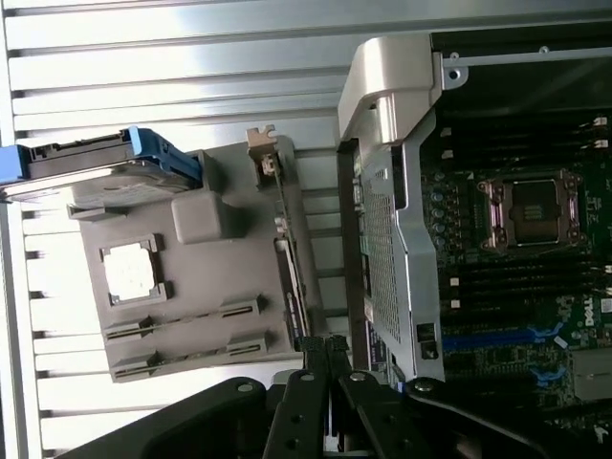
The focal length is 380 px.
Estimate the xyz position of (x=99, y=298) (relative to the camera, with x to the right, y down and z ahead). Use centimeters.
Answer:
(-19.9, 6.3, 36.4)

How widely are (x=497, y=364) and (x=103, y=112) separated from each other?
45.7cm

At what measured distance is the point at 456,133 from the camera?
0.350 m

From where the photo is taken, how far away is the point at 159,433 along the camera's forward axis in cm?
8.0

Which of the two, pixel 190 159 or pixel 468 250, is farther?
pixel 468 250

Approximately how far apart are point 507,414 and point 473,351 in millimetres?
301

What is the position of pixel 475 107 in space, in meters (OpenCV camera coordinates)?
(0.151, -0.112, 0.332)

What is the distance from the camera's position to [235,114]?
1.218 ft

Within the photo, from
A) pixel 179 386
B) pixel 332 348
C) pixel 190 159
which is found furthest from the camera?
pixel 179 386

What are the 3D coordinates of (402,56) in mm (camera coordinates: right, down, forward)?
(53, -96, 202)

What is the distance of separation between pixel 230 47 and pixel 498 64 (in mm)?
260

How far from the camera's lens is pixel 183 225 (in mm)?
227

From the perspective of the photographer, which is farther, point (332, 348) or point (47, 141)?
point (47, 141)

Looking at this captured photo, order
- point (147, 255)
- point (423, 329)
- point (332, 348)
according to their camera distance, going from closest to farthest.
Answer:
point (332, 348)
point (423, 329)
point (147, 255)

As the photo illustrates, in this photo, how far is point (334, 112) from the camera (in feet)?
1.219

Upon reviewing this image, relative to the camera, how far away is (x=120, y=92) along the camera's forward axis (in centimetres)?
37.1

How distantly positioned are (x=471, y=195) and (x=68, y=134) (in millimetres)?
398

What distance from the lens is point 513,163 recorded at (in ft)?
1.158

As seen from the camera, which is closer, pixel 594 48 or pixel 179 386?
pixel 594 48

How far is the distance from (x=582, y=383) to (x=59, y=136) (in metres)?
0.561

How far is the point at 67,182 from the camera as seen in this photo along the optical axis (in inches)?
8.69

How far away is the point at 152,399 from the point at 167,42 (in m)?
0.356

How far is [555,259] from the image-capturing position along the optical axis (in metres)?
0.354
